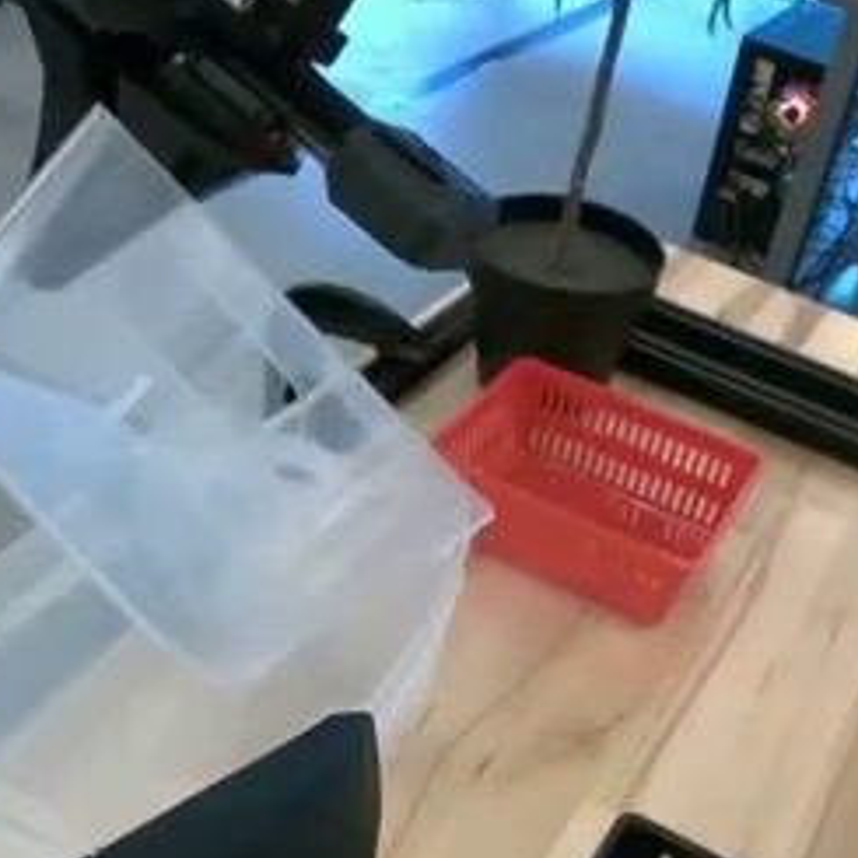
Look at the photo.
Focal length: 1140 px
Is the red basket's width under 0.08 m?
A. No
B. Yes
A
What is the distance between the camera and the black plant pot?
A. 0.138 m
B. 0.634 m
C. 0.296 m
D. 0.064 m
B
